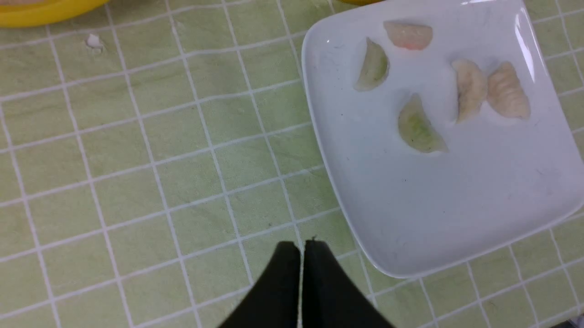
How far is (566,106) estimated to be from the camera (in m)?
0.418

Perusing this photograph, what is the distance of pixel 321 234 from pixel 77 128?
0.214 metres

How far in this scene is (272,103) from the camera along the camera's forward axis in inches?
14.15

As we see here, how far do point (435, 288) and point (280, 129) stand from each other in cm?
19.6

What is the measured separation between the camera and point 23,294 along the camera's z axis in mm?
302

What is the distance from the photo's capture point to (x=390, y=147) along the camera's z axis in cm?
36.9

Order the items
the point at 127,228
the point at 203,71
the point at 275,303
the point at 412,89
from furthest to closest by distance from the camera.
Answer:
the point at 412,89, the point at 203,71, the point at 127,228, the point at 275,303

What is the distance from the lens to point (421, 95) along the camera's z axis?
38.1cm

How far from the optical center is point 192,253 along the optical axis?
0.329 m

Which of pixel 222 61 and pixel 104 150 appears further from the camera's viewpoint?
pixel 222 61

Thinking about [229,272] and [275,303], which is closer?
[275,303]

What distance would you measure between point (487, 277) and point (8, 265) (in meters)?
0.394

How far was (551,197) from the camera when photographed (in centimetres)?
38.9

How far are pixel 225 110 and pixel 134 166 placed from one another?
3.40 inches

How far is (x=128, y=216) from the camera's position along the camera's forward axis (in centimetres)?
32.4

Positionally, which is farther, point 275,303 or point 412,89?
point 412,89

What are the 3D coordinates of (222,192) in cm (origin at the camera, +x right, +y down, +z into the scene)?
(-5.9, 1.9, 33.9)

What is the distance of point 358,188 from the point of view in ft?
1.172

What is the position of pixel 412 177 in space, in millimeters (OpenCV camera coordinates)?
(106, 7, 369)

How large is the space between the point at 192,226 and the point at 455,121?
9.99 inches

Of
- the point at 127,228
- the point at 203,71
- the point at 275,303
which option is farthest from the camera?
the point at 203,71

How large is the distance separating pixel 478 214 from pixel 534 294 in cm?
9.3

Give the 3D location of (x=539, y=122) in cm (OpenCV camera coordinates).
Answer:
(23.5, -4.5, 39.7)
